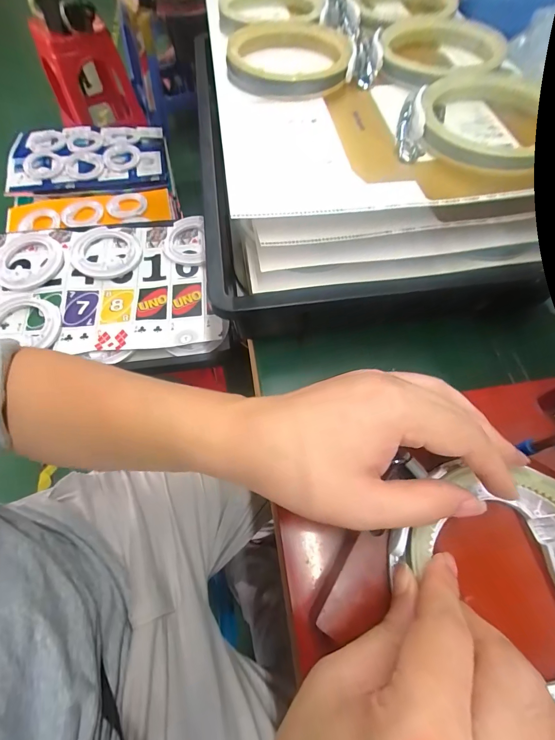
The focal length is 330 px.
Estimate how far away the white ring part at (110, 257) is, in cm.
68.2
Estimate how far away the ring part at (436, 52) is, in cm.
34.1
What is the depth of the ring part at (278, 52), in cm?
33.6
